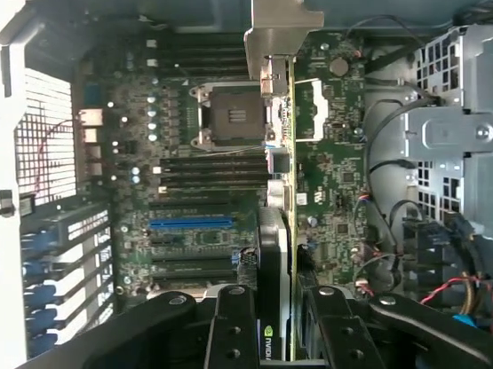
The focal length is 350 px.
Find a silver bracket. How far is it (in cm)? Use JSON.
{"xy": [439, 133], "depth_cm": 31.4}
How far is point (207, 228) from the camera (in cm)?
39.1
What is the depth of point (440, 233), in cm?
30.7
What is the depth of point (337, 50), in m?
0.388
